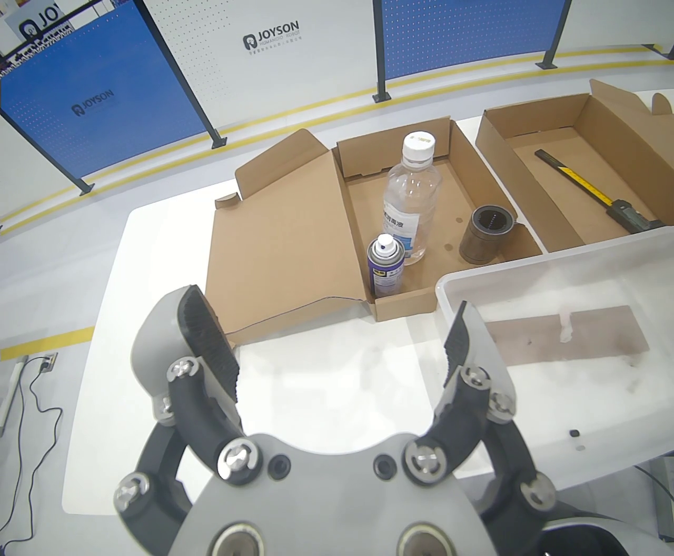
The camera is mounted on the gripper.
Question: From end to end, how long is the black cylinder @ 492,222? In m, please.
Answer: ~0.083 meters

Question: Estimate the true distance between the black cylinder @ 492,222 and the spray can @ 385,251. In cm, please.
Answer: ~17.1 centimeters

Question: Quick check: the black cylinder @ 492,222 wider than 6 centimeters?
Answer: No

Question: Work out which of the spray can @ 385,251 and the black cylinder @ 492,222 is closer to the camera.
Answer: The spray can

